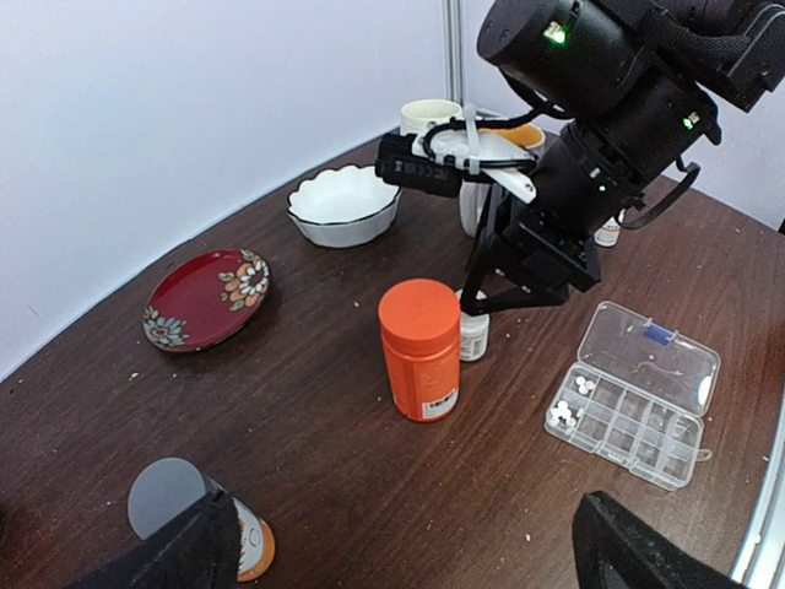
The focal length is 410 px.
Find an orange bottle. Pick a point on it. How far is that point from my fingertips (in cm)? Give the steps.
Where the fingertips would meet: at (407, 520), depth ≈ 9.3 cm
Orange bottle: at (420, 350), depth ≈ 24.7 cm
Ahead = object depth - fingertip depth = 24.7 - 9.3 = 15.4 cm
Right of the fingertips ≈ 0.9 cm
Down from the fingertips ≈ -2.7 cm
Distance = √(ahead² + right² + down²) = √(15.4² + 0.9² + (-2.7)²) = 15.7 cm
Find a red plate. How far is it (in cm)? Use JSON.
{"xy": [185, 301], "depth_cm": 43.0}
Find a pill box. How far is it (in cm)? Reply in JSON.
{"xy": [656, 356], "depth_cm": 33.2}
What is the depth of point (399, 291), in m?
0.268
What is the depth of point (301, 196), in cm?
50.0
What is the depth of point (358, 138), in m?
0.709
